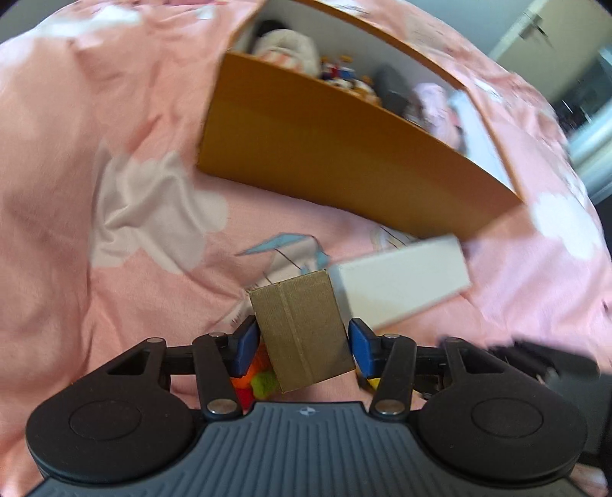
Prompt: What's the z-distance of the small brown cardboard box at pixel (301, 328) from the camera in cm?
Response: 13.7

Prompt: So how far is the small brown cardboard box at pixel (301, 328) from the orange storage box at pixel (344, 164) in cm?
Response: 12.8

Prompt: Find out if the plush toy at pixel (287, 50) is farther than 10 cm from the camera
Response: Yes

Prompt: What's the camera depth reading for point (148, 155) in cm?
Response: 20.7

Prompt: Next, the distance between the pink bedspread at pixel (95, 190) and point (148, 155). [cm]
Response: 6.1

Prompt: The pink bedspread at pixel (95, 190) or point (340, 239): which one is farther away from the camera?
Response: point (340, 239)

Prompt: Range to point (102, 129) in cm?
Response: 16.4

